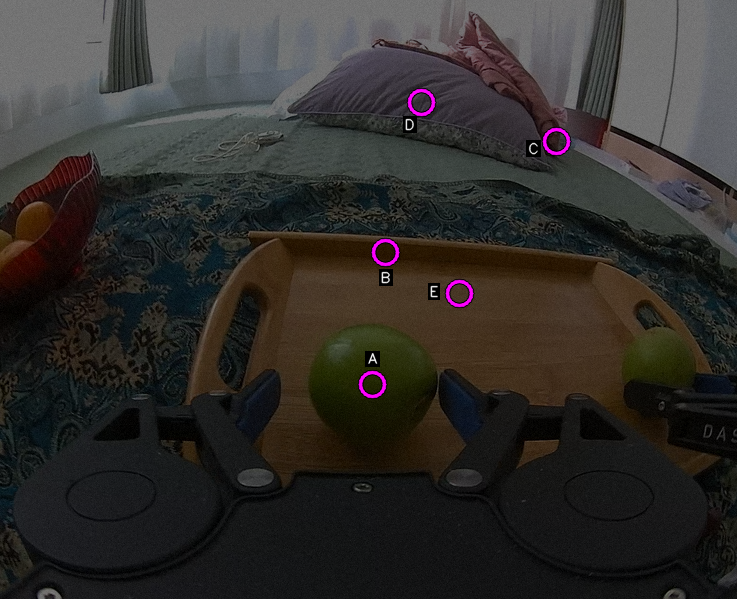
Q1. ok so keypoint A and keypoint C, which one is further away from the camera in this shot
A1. keypoint C

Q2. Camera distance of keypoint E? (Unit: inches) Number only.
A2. 10.8

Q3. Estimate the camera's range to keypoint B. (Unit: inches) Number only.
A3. 11.8

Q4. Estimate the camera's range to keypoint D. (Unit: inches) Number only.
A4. 29.6

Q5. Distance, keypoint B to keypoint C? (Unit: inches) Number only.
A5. 33.9

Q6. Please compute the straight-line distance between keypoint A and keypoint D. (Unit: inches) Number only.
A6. 32.0

